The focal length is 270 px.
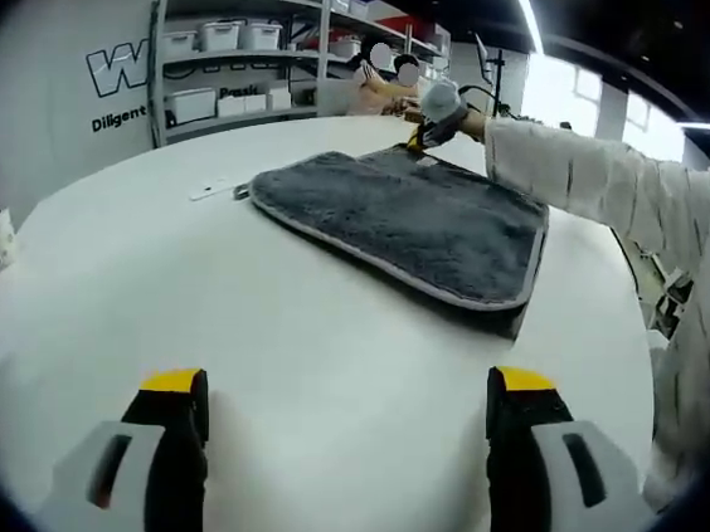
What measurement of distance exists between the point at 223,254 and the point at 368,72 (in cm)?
160.0

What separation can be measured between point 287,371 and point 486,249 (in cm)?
19.0

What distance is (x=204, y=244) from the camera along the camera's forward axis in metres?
0.23

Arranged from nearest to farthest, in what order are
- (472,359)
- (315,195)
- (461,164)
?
(472,359)
(315,195)
(461,164)

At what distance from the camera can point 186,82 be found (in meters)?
1.63

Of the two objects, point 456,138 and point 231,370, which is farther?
point 456,138

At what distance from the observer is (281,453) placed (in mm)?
98

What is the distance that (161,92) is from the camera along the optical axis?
1135 mm

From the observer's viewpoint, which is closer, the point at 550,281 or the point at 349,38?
the point at 550,281

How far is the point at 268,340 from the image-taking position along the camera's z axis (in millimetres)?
151

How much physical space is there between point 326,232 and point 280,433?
16.9cm

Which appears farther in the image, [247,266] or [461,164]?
[461,164]

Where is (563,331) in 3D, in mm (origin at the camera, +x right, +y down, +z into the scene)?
(173, 56, 166)

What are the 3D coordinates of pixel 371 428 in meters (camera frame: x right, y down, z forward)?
(0.009, 0.080, 0.114)

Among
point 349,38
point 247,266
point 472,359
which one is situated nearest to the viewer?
point 472,359

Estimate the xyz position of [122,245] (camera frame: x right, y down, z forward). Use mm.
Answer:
(-257, -19, 211)

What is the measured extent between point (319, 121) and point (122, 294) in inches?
41.33

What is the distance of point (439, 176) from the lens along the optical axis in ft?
1.32

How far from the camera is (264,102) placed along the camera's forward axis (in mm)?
2070

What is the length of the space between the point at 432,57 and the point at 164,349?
5468mm

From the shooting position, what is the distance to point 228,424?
10.4cm

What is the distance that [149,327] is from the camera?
14.1cm

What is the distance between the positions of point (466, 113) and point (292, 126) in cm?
68.9
